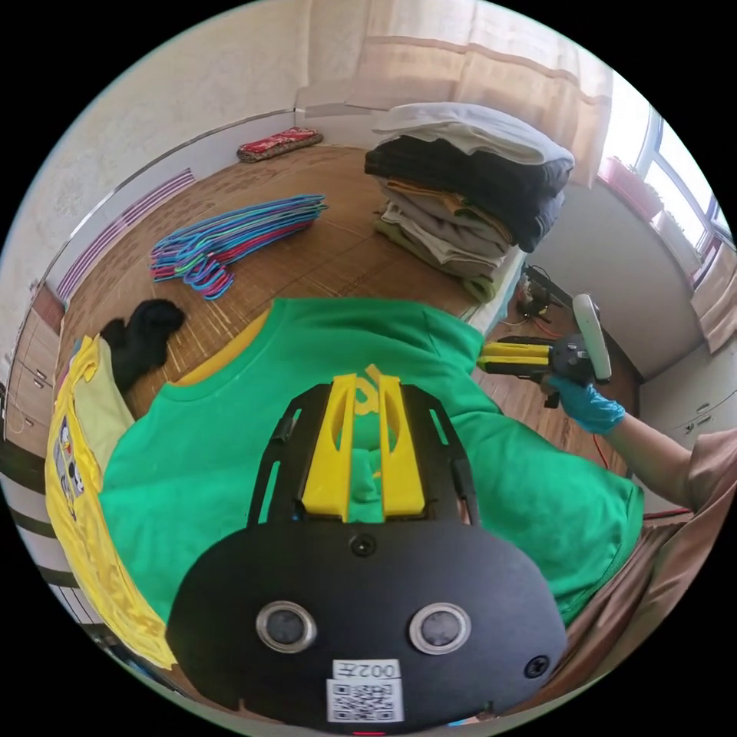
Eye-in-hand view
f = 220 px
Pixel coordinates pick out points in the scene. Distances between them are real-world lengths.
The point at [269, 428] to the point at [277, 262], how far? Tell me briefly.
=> Close to 35.4 centimeters.
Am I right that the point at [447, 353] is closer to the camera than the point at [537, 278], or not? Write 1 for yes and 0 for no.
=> 1
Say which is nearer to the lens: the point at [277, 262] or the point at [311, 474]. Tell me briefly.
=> The point at [311, 474] is nearer the lens.
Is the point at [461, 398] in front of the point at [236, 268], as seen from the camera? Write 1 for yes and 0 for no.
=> 1
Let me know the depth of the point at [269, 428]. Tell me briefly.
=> 24.9 centimeters, roughly.
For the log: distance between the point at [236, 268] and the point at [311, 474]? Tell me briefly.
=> 51.8 centimeters or so.
